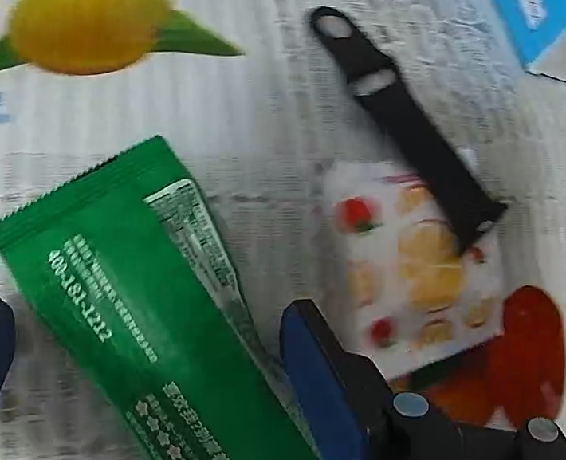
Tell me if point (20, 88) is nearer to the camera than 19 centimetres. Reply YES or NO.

YES

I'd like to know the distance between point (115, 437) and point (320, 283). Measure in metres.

0.069 metres or so.

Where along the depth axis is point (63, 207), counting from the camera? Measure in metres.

0.118 metres, roughly.

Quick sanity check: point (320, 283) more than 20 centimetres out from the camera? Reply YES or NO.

NO

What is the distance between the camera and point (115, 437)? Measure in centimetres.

That's 11.2 centimetres.

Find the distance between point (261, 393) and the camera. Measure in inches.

4.8 inches from the camera.

